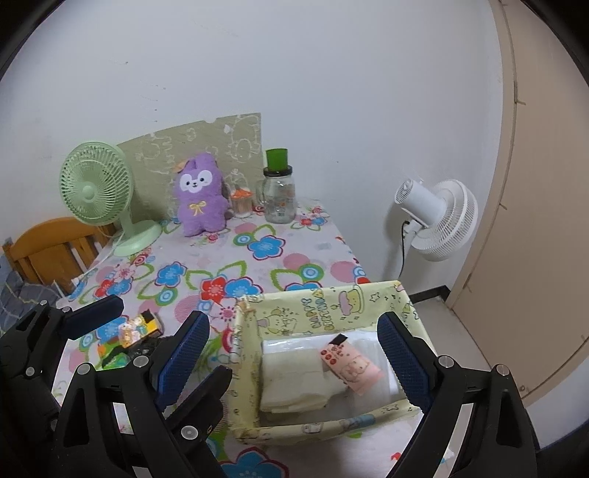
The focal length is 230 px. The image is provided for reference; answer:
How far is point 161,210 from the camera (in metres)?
0.65

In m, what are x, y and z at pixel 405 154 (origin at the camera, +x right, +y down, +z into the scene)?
(0.396, -0.341, 0.672)

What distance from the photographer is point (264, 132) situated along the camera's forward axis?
578 millimetres

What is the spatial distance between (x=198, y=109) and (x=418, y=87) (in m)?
0.71

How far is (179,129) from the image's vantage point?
0.52m

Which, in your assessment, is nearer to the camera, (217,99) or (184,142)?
(217,99)

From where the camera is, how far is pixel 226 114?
527mm

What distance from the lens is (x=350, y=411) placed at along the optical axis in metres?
0.21

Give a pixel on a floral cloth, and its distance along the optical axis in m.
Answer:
[265,246], 0.507 m

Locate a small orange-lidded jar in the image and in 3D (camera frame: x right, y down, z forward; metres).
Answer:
[241, 202], at (-0.140, -0.134, 0.601)

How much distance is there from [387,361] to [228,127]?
0.65 meters

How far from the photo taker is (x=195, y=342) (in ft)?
0.30

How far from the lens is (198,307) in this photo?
366 millimetres

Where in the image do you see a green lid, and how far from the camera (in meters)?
(277,160), 0.503 meters

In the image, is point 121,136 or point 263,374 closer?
point 263,374

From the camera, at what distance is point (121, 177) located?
0.38 m

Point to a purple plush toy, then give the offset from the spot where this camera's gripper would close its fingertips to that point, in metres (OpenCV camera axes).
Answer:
(201,193), offset (-0.234, -0.185, 0.402)

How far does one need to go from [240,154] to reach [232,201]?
5.73 inches

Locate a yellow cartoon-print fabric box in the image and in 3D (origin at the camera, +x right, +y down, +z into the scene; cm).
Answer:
(317, 305), at (2.9, 6.4, 26.2)

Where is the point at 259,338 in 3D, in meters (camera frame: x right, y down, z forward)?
(-0.043, 0.113, 0.281)

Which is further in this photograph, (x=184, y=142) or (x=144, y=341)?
(x=184, y=142)

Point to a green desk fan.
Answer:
(96,184)

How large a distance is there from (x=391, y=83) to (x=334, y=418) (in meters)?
0.83
